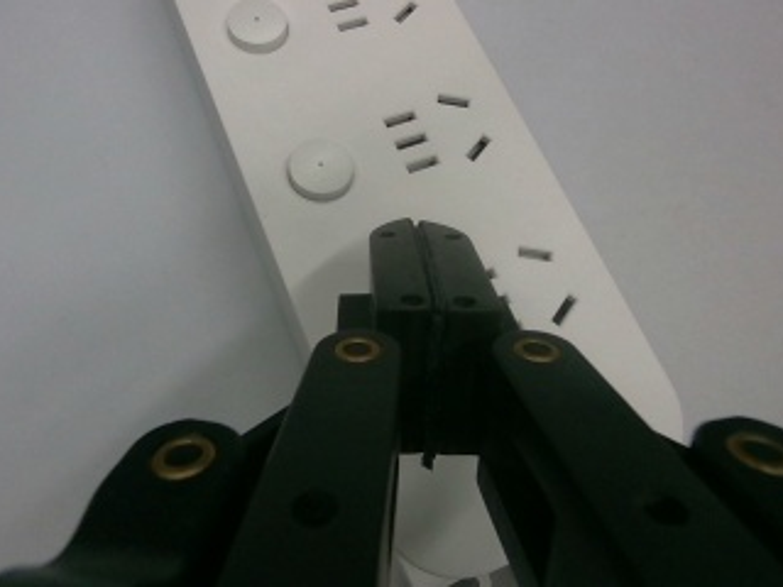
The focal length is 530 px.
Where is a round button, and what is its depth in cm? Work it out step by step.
Position in the image: (248, 35)
Edge pixels: (228, 26), (287, 26)
Apparent span = 287 - 228 = 59 px
Real span: about 1.4 cm
Distance from the camera = focal length * real span / apparent span = 530 * 1.4 / 59 = 12.6 cm
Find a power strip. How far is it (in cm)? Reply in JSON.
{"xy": [378, 135], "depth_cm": 12.2}
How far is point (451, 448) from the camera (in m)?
0.08
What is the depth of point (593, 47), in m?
0.18
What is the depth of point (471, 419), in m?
0.08
